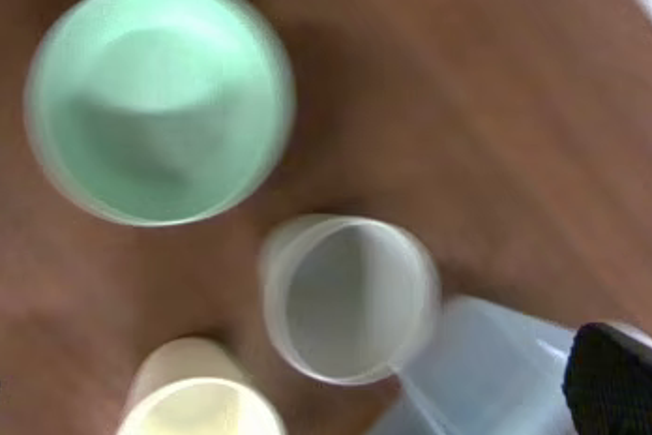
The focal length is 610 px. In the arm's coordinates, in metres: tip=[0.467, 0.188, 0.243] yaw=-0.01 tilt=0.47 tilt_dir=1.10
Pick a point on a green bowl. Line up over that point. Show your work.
Green bowl: pixel (160, 98)
Where the gripper would land: (186, 192)
Offset right in the image ≈ -0.013 m
Offset up in the image ≈ 0.050 m
Image right, in the arm's axes = (cos(yaw), sin(yaw)) = (cos(-0.01), sin(-0.01)) = (1.000, -0.010)
Image up, in the arm's axes = (-sin(yaw), cos(yaw)) = (0.010, 1.000)
Move = offset right × image right + offset up × image up = -0.013 × (1.000, -0.010) + 0.050 × (0.010, 1.000) = (-0.012, 0.050) m
New position = tip + move = (0.467, 0.188) + (-0.012, 0.050) = (0.455, 0.238) m
Length of the move = √((-0.012)² + 0.050²) = 0.051 m
Lined up before the move (within 0.02 m)? 0.051 ≥ 0.02, so no
